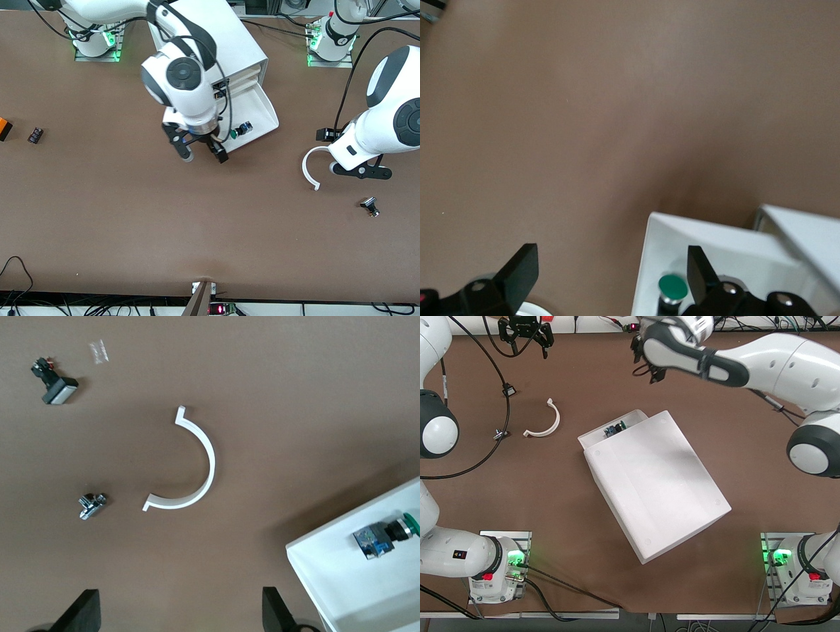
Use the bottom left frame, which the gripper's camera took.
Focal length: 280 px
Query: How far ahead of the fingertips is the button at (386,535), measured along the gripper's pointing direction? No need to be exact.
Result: around 28 centimeters
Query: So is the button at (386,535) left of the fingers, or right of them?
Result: right
